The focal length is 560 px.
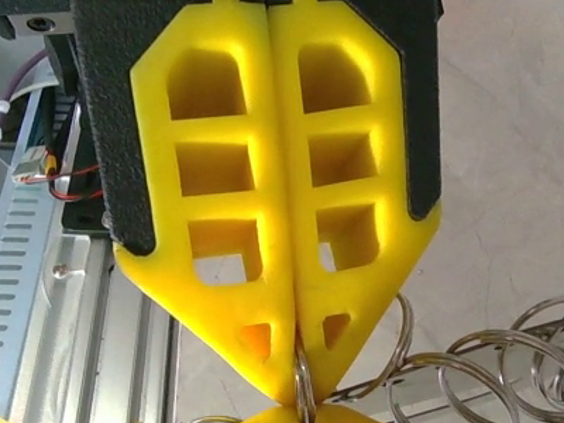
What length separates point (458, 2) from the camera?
0.606m

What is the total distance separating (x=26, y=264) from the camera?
38.3 cm

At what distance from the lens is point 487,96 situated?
0.527 meters

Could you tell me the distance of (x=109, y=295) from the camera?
37.9cm

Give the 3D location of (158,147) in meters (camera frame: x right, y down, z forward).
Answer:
(-0.017, -0.009, 0.076)

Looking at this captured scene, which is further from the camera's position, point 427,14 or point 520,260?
point 520,260

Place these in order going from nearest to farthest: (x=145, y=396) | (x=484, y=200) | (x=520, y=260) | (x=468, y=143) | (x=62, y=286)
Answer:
1. (x=145, y=396)
2. (x=62, y=286)
3. (x=520, y=260)
4. (x=484, y=200)
5. (x=468, y=143)

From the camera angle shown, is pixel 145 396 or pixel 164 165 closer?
pixel 164 165

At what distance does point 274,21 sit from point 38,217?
371 mm

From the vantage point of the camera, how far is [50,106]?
0.465 meters

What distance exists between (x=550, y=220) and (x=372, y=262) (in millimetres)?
423

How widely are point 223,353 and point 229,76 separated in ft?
0.134

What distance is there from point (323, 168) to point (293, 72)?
1.6 cm

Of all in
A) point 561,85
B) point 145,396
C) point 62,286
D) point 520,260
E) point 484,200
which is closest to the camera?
point 145,396

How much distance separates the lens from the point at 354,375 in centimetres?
36.4

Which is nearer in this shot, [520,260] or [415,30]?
[415,30]

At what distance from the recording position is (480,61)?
55.4cm

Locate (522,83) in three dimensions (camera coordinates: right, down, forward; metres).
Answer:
(0.238, -0.126, 0.543)

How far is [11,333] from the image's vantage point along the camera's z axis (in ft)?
1.169

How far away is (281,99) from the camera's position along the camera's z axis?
79 mm

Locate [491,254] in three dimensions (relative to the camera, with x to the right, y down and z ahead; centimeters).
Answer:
(16.4, 3.4, 42.8)

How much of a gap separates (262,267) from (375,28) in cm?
3.8
